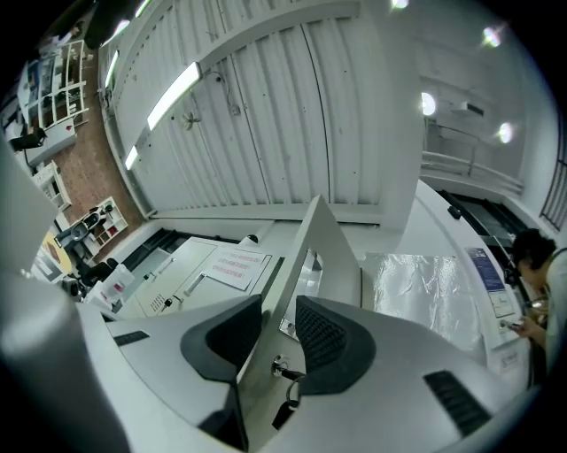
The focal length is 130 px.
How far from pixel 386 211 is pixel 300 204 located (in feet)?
2.945

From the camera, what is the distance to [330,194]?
4.477 feet

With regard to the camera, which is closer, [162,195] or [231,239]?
[231,239]

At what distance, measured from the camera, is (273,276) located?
1.341 ft

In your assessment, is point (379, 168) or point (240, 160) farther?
point (240, 160)

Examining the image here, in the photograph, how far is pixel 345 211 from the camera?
128.6 centimetres

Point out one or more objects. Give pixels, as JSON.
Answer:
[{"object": "key", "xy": [281, 369]}]

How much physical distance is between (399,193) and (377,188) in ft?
0.933

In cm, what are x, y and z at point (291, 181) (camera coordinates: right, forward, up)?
(13.1, 144.4, 53.7)

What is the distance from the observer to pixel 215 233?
2.152m

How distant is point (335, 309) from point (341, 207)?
1427 mm

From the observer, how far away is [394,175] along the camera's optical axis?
32.31 inches

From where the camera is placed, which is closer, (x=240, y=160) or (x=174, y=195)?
(x=240, y=160)

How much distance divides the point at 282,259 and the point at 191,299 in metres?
0.337

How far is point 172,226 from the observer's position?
285.1 cm

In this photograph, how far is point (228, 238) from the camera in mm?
2082

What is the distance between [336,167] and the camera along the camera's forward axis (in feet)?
3.878

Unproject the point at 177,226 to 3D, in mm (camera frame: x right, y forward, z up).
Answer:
(-2390, 2703, 94)
